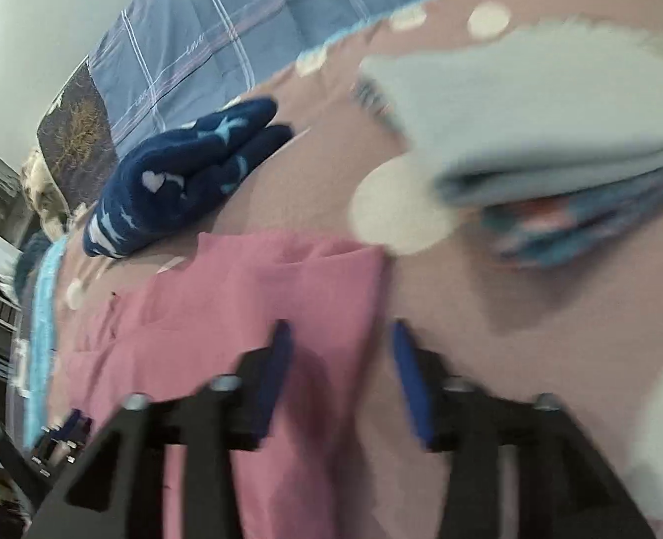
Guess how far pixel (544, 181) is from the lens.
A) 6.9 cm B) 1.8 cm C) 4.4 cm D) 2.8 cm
A)
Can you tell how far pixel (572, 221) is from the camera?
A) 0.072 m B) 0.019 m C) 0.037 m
A)
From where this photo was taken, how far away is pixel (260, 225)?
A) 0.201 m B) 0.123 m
A)
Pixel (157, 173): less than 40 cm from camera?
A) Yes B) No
A)
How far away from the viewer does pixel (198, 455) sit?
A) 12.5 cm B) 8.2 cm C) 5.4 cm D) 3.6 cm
C)
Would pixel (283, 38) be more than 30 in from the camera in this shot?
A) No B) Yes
A)
